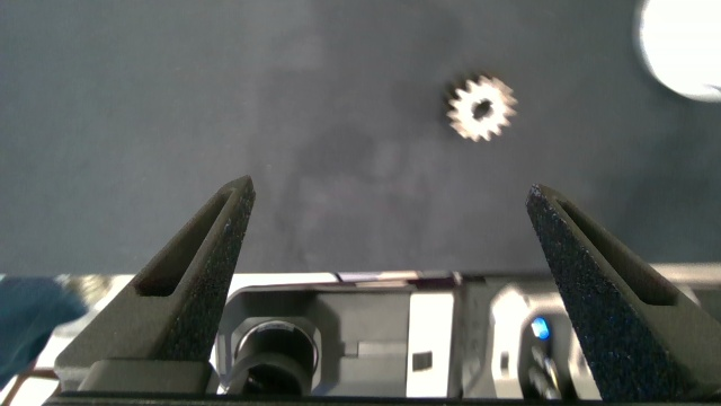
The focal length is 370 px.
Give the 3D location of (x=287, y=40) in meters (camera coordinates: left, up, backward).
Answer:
(0.046, 0.103, -0.230)

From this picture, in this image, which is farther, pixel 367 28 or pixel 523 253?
pixel 523 253

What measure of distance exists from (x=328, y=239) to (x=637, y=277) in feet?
0.850

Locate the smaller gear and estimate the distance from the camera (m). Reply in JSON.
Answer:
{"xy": [482, 109], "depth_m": 0.247}

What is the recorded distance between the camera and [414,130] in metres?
0.270

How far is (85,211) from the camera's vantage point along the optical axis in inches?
11.70

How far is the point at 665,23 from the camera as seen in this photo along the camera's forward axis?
22.9 centimetres

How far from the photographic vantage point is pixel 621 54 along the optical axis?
246 mm

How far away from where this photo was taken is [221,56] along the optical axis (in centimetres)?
23.4

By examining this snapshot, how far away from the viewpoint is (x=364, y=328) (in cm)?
43.5

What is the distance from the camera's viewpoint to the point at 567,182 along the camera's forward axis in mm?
304

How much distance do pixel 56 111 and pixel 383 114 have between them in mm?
225

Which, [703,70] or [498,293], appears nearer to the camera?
[703,70]

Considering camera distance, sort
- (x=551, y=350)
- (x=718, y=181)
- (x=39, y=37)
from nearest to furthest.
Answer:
(x=39, y=37) → (x=718, y=181) → (x=551, y=350)

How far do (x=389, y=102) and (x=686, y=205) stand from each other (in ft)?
0.953

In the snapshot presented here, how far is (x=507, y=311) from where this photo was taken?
18.15 inches

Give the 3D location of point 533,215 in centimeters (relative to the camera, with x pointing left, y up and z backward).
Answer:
(-5.8, -0.5, -12.2)

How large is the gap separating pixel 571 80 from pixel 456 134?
8.6 cm
